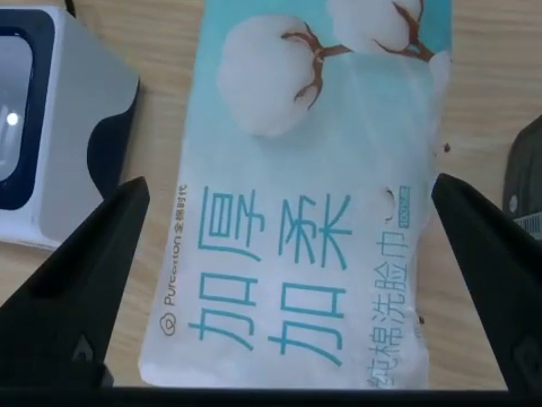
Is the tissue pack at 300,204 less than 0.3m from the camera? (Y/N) Y
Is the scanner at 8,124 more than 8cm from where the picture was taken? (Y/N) Y
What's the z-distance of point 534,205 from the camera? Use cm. 15.1cm
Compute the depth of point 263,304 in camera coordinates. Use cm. 12.9cm
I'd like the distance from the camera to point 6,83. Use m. 0.174m
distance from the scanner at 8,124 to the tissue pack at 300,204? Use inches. 5.7in
